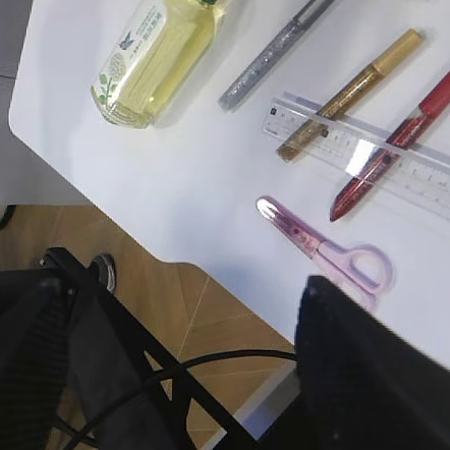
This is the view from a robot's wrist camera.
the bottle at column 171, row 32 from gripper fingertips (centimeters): 36
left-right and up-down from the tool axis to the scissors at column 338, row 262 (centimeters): 12 to the right; 13 down
